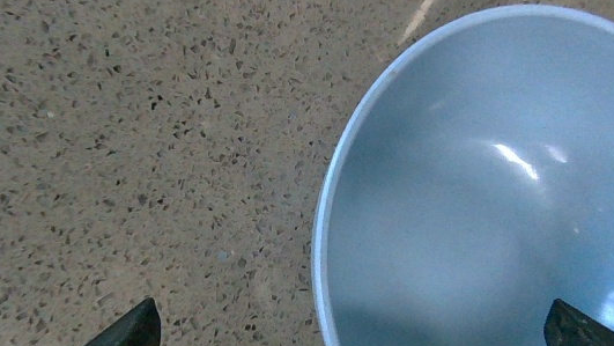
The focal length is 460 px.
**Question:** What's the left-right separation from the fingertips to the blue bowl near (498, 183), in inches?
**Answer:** 2.5 inches to the right.

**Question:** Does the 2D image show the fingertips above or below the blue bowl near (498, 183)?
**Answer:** Below.

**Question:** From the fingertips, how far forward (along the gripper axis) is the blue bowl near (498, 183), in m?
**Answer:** 0.076 metres.

